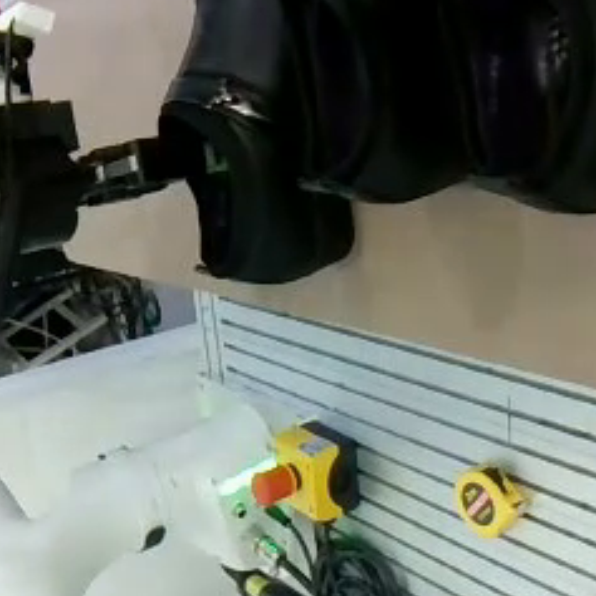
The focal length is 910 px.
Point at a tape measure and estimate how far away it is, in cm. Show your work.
Pixel: (494, 501)
Edges: (462, 475), (512, 525)
Span in pixels = sqrt((512 - 462)^2 + (525 - 475)^2) = 71 px
Actual span: about 6.2 cm
Distance from the camera = focal length * actual span / span in pixels = 910 * 6.2 / 71 = 79.5 cm
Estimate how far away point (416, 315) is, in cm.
58.3
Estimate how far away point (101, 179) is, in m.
0.54
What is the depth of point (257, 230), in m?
0.57
